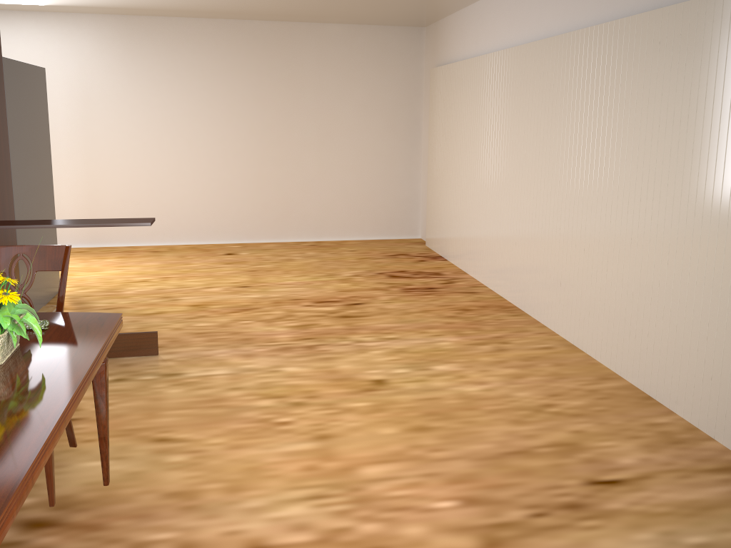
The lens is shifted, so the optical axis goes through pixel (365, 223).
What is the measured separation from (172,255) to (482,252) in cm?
315

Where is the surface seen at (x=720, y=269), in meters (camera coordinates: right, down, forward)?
(1.55, 0.20, 2.75)

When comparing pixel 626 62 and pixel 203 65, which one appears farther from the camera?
pixel 203 65

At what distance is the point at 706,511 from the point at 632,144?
1.82 metres

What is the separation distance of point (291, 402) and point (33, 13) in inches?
212

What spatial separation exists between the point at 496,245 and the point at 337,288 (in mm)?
1362

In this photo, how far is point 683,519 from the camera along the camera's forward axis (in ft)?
7.34

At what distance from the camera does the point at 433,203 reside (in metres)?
6.82

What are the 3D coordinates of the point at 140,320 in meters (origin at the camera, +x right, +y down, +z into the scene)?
(-1.57, 0.67, 4.39)

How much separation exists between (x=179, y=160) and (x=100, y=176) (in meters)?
0.85

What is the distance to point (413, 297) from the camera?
5.01 metres

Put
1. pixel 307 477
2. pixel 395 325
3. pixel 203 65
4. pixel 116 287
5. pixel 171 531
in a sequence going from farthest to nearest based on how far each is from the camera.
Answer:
pixel 203 65 → pixel 116 287 → pixel 395 325 → pixel 307 477 → pixel 171 531

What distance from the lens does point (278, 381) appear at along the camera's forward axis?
339 centimetres

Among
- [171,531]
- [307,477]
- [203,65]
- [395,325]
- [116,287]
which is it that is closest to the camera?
[171,531]

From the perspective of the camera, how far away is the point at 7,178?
157 inches

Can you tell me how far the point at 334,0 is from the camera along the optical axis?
5.67m

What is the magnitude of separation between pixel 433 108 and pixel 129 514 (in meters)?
5.28

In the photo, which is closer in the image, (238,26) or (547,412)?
(547,412)

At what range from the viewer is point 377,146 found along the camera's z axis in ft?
24.1

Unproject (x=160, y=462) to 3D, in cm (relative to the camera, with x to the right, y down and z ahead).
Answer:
(-84, 98, 257)

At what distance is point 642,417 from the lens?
119 inches

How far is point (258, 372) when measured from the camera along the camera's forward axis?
11.5 ft

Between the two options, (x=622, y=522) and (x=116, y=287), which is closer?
(x=622, y=522)
